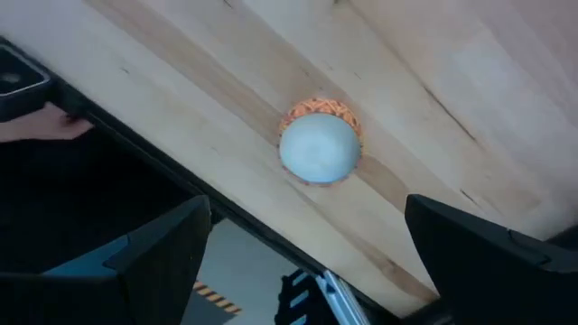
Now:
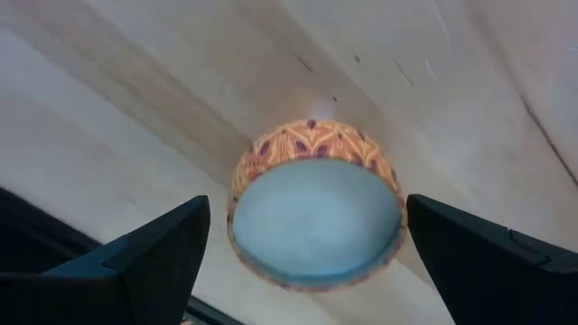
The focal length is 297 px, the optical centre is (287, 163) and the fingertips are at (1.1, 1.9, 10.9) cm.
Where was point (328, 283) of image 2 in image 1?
[324, 183]
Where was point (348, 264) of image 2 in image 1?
[334, 177]
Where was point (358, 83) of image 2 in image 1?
[333, 80]
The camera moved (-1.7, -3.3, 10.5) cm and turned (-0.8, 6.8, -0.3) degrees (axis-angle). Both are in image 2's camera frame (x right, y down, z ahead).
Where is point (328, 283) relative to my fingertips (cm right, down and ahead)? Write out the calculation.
Match in image 1: (324, 183)
Lens distortion: small
Corrected for the turn = (324, 183) rotated by (0.8, -6.8, 0.3) degrees = (288, 179)
Shift in y = 179 − 283 = -104 px
Pixels from centre = 179 − 163 = 16 px
Depth = (focal length × move down − pixels from centre × move ahead) ÷ shift = (297 × (-3.3) − 16 × 10.5) ÷ (-104) = (-980.1 − 168) ÷ (-104) = -1148.1 ÷ (-104) = 11.0 cm
Right of the camera = (x − centre x) × depth ÷ focal length = (328 − 287) × 11.0 ÷ 297 = 1.5 cm
Down from the camera = (y − centre y) × depth ÷ focal length = (283 − 163) × 11.0 ÷ 297 = 4.4 cm
Offset = (right, down, depth) − fingertips = (1.5, 4.4, 11.0) − (1.1, 1.9, 10.9) = (0.4, 2.5, 0.1) cm
Would closing now pinch that exact spot? no
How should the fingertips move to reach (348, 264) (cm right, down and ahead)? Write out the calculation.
Match in image 1: (334, 177)
Lens distortion: small
Corrected for the turn = (334, 177) rotated by (0.8, -6.8, 0.3) degrees = (298, 173)
Shift in y = 173 − 264 = -91 px
Pixels from centre = 173 − 163 = 10 px
Depth = (focal length × move down − pixels from centre × move ahead) ÷ shift = (297 × (-3.3) − 10 × 10.5) ÷ (-91) = (-980.1 − 105) ÷ (-91) = -1085.1 ÷ (-91) = 11.9 cm
Right of the camera = (x − centre x) × depth ÷ focal length = (348 − 287) × 11.9 ÷ 297 = 2.4 cm
Down from the camera = (y − centre y) × depth ÷ focal length = (264 − 163) × 11.9 ÷ 297 = 4.0 cm
Offset = (right, down, depth) − fingertips = (2.4, 4.0, 11.9) − (1.1, 1.9, 10.9) = (1.3, 2.1, 1.0) cm
Would closing now pinch that exact spot? no
